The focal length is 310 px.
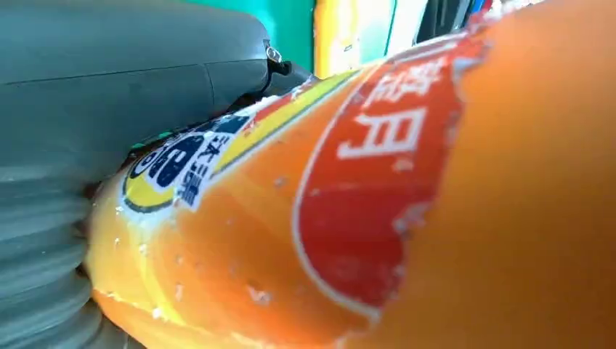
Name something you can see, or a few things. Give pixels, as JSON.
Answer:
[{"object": "orange bottle", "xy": [435, 218]}]

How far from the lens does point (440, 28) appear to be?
101.5 centimetres
